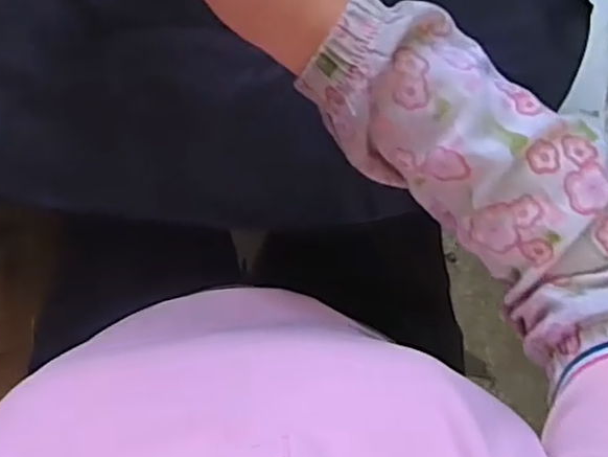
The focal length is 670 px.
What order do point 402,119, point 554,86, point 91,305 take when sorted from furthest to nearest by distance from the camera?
1. point 91,305
2. point 554,86
3. point 402,119

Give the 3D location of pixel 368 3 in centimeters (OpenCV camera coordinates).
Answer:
(3.2, -11.4, 33.7)

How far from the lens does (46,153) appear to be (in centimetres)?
51.3

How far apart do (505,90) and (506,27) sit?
0.146 m

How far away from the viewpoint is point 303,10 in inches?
12.66

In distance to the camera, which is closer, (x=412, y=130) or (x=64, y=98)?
(x=412, y=130)

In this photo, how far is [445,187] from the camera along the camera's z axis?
14.16 inches

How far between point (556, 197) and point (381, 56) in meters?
0.108

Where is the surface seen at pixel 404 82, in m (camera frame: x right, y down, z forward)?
(0.049, -0.073, 0.334)

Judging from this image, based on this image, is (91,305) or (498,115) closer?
(498,115)

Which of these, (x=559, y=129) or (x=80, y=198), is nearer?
(x=559, y=129)

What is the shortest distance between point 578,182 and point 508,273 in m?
0.061

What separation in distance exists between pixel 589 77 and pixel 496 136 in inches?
10.07

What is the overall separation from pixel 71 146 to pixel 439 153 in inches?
11.89

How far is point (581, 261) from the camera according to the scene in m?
0.346

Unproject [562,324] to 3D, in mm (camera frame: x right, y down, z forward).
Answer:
(122, 45, 346)

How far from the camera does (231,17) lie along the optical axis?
326 mm

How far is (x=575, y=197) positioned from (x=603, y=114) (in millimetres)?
242

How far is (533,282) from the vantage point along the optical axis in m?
0.359

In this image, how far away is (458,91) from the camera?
336mm

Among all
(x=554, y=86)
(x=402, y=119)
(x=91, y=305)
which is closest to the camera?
(x=402, y=119)

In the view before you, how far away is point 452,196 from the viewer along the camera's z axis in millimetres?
359

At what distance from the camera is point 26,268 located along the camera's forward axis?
774mm
